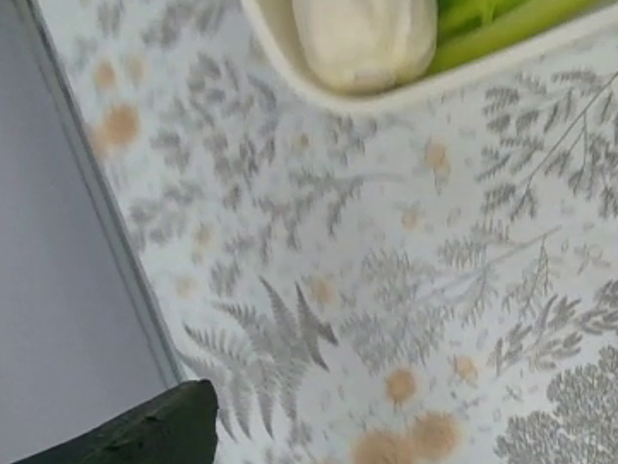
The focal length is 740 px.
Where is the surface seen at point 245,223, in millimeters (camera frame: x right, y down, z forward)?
(-40, -5, 517)

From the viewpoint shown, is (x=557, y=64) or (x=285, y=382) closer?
(x=557, y=64)

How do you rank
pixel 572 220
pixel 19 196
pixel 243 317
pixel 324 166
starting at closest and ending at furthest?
pixel 572 220
pixel 324 166
pixel 243 317
pixel 19 196

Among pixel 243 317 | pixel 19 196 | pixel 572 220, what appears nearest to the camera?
pixel 572 220

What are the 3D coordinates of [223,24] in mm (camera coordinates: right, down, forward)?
(-54, -137, 519)

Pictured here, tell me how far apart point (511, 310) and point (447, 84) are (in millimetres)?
148

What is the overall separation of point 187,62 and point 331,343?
0.707ft

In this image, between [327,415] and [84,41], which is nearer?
[327,415]

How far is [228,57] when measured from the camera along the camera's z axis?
518 mm

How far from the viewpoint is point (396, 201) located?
0.466 meters

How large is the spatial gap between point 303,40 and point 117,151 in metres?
0.223

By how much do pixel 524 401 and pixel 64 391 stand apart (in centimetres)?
31.0

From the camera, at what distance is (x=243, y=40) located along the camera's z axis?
0.512m

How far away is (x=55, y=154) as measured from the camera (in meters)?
0.595

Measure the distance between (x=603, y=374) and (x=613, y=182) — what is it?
11.3cm

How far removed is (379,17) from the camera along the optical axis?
37.0 centimetres

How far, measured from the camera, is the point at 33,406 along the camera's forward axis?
0.503 m

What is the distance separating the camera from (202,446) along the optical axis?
0.142 meters

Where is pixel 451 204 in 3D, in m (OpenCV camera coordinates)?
(0.088, -0.017, 0.450)

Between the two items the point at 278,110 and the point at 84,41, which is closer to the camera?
the point at 278,110

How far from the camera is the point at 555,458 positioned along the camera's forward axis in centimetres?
42.3

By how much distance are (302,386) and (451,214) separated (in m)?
0.156

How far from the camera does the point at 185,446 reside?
133 millimetres
